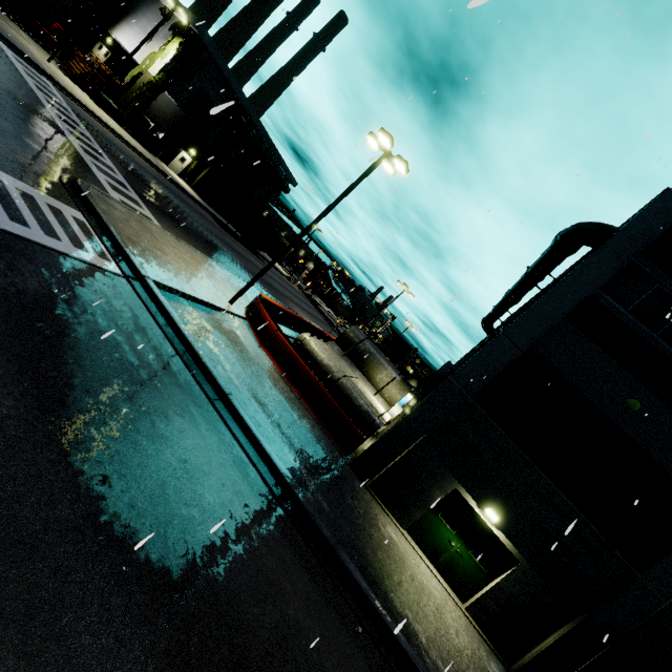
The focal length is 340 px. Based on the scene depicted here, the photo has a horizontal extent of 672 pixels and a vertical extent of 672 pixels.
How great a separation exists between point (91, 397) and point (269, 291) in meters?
25.4

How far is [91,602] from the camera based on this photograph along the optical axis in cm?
358

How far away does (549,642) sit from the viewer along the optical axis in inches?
419

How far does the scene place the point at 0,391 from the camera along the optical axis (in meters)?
4.43

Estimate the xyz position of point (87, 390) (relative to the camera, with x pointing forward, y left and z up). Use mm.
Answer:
(5605, 4143, -902)

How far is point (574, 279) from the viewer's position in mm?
12016

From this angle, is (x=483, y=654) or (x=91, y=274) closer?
(x=91, y=274)

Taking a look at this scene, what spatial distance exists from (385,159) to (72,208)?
12303mm

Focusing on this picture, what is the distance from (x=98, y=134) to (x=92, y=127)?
923 millimetres

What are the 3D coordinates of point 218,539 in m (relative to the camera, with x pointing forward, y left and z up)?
(5.53, 1.93, -3.34)

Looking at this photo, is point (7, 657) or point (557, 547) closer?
point (7, 657)

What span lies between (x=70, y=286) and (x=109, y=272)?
82.6 inches

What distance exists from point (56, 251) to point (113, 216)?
456 cm

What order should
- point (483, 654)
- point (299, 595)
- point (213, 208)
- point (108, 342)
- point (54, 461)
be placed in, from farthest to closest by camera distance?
point (213, 208)
point (483, 654)
point (108, 342)
point (299, 595)
point (54, 461)

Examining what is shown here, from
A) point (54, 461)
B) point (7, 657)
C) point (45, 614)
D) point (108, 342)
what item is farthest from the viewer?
point (108, 342)

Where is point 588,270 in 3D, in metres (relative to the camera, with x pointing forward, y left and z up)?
(11.95, -8.98, 2.33)

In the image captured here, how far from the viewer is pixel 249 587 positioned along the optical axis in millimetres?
5320

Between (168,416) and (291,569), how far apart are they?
380 cm

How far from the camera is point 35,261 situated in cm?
694

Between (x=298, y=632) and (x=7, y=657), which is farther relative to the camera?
(x=298, y=632)

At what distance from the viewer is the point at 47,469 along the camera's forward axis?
4.19 m

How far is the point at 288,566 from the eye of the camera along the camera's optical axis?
6.37 m

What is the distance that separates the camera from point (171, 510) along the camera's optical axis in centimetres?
520
